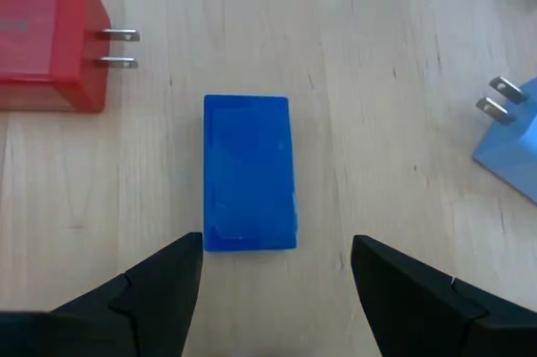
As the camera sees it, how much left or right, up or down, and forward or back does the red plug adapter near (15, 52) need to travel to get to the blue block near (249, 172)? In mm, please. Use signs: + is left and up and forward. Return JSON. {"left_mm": -86, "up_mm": -44, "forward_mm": 7}
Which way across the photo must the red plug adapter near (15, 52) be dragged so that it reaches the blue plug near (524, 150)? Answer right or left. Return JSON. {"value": "right"}
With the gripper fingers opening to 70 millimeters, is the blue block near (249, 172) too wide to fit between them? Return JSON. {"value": false}
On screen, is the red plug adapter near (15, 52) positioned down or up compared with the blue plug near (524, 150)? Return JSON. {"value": "up"}
